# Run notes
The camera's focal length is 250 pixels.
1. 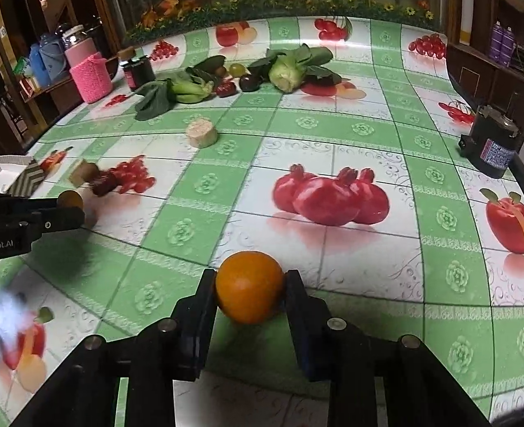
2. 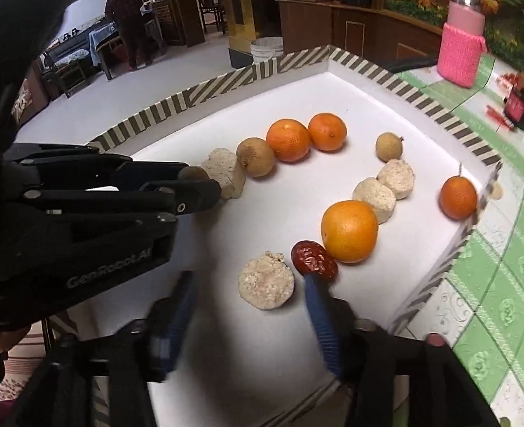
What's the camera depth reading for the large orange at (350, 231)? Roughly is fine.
12 centimeters.
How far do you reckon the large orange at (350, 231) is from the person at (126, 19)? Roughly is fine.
350 centimeters.
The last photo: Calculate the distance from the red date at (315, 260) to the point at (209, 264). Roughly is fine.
6 centimeters.
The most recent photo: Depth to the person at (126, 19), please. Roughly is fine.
207 centimeters.
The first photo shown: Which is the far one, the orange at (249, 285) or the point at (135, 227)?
The point at (135, 227).
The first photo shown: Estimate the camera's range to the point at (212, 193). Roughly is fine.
20 centimeters.
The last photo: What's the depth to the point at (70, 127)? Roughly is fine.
193 centimeters.
